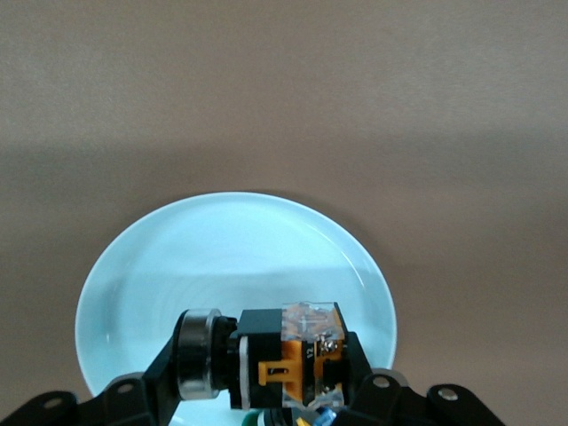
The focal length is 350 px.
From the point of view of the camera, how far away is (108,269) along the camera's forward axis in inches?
7.36

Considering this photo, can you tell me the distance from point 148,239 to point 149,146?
5.0 cm

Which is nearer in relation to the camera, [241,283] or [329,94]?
[329,94]

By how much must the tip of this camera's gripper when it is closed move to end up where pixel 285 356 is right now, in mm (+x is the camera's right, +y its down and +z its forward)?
(10, -11, -39)

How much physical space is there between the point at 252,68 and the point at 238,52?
1.1cm

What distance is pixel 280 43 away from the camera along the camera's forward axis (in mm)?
176

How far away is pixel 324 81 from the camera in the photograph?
0.182 m

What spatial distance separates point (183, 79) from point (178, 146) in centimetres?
3.5

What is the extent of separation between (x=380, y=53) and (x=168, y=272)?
0.169 metres

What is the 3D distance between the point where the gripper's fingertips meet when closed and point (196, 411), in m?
0.100

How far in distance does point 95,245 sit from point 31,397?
0.115m

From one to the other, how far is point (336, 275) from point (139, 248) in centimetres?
11.4

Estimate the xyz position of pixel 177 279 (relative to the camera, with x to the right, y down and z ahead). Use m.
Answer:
(-0.065, 0.037, 0.202)

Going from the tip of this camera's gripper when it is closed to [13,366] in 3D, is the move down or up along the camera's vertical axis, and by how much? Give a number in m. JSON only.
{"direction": "down", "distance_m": 0.031}

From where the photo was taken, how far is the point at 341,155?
0.192m

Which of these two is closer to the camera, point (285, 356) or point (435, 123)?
point (285, 356)

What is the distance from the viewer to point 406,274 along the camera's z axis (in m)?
0.212

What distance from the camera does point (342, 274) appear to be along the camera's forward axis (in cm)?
20.6

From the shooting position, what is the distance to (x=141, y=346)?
0.691ft

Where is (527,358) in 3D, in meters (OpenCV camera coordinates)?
(0.164, 0.097, 0.232)

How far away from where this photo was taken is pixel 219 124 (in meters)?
0.185

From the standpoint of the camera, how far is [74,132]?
7.16 inches

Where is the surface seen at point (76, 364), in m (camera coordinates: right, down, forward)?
(-0.133, 0.093, 0.215)

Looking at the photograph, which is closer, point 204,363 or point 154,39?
point 204,363

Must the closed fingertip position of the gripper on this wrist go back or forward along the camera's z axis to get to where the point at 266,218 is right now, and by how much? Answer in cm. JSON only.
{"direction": "forward", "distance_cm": 3.0}
